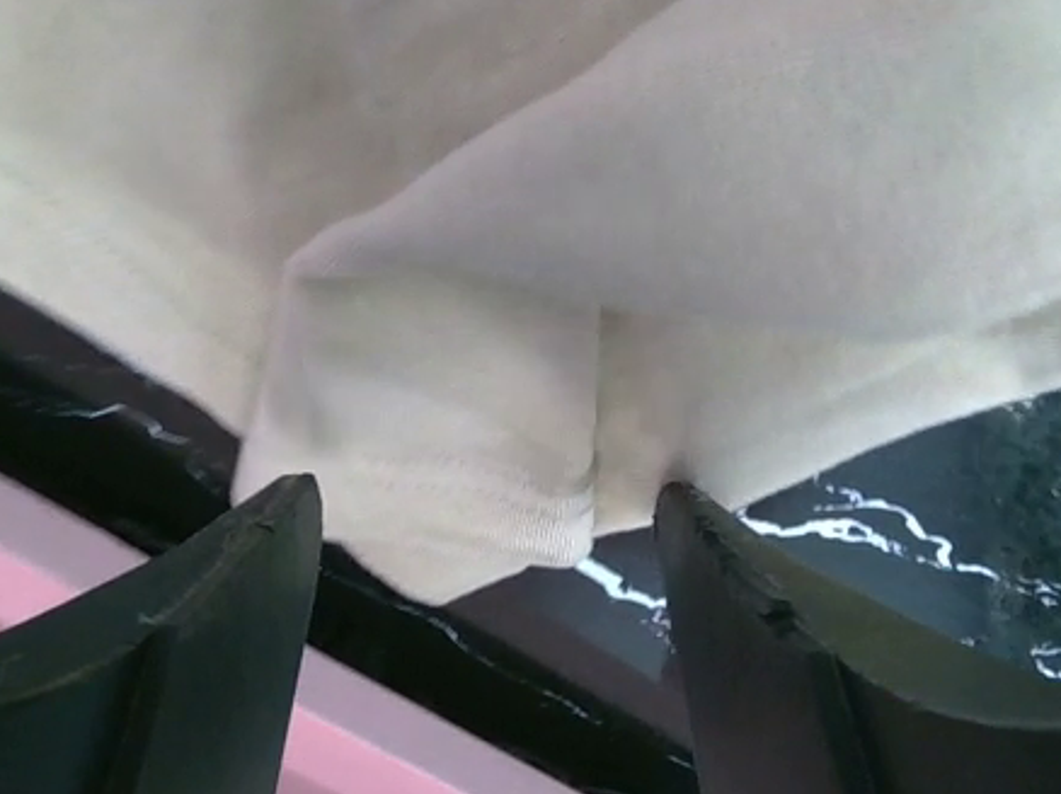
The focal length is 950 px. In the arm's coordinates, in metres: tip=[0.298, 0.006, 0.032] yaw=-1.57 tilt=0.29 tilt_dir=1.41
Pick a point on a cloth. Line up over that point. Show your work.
Cloth: at (541, 153)
Going straight down, the gripper lands at: (510, 444)
Offset right in the picture: about 0.004 m
Offset up in the picture: about 0.060 m
Picture right, in the arm's axes = (cos(yaw), sin(yaw)) = (cos(-1.57), sin(-1.57)) = (0.001, -1.000)
Picture up, in the arm's axes = (-sin(yaw), cos(yaw)) = (1.000, 0.001)
Move = offset right * picture right + offset up * picture up = 0.004 * (0.001, -1.000) + 0.060 * (1.000, 0.001) = (0.060, -0.004) m
New position = tip + move = (0.298, 0.006) + (0.060, -0.004) = (0.358, 0.002) m
Distance to move = sqrt(0.060^2 + (-0.004)^2) = 0.060 m
Lined up before moving (within 0.02 m)? 0.060 >= 0.02, so no
